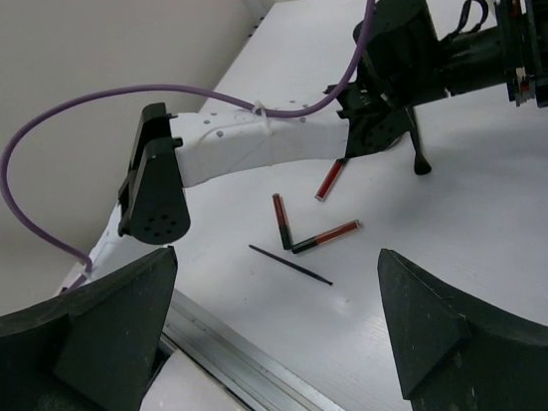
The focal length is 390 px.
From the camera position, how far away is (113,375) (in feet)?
0.33

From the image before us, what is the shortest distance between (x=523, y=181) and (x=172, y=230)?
39.7cm

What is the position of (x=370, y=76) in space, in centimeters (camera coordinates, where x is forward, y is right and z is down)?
(39.6, 9.9, -13.2)

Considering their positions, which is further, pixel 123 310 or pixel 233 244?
pixel 233 244

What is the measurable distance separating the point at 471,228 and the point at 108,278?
429 millimetres

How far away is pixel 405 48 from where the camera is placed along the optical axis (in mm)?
359

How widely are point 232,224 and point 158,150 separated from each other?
0.32 metres

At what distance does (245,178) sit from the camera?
70.2cm

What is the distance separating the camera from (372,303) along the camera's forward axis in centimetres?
46.2

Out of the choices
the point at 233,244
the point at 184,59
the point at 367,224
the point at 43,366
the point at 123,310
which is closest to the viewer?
the point at 43,366

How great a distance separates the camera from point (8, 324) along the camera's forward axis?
0.08 m

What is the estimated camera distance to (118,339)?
103mm

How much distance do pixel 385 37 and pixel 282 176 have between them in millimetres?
329

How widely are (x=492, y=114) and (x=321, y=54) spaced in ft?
1.23

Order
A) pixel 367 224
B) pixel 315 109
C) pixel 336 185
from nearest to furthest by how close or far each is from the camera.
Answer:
1. pixel 315 109
2. pixel 367 224
3. pixel 336 185

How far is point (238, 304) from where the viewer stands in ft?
1.88

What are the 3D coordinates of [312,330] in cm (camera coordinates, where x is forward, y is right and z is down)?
(48.7, 4.9, 15.7)

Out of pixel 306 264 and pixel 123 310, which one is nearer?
pixel 123 310

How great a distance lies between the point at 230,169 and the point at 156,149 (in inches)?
3.01

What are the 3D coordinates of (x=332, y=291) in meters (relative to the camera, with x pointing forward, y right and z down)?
(0.500, 0.076, 0.110)

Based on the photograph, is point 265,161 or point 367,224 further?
point 367,224

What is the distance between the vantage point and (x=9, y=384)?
0.07 m

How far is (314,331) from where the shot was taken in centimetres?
48.5
